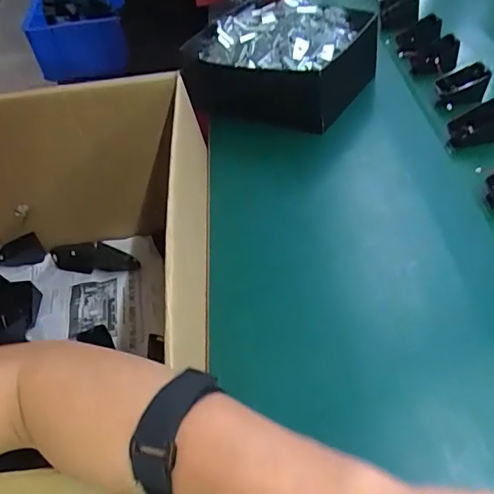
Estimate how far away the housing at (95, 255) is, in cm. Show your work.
Edge pixels: (53, 259), (134, 256)
True size ≈ 12.9 cm
Size in pixels = √((134 − 53)² + (259 − 256)²) = 81 px
Focal length ≈ 470 px
Distance from the camera = focal length × true size ÷ size in pixels = 470 × 12.9 ÷ 81 = 74.9 cm
